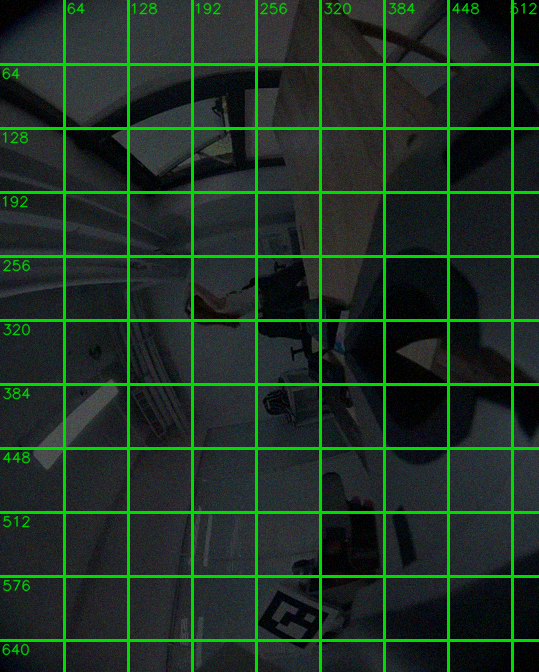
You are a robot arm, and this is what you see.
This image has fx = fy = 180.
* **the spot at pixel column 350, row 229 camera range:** 1.4ft
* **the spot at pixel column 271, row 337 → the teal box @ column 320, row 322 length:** 7.4ft
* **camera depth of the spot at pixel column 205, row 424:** 10.4ft
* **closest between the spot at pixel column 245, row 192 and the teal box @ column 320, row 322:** the teal box @ column 320, row 322
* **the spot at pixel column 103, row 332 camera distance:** 6.7ft
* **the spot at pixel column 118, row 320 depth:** 7.4ft
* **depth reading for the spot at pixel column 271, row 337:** 9.5ft
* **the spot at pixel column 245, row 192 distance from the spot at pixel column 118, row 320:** 8.4ft
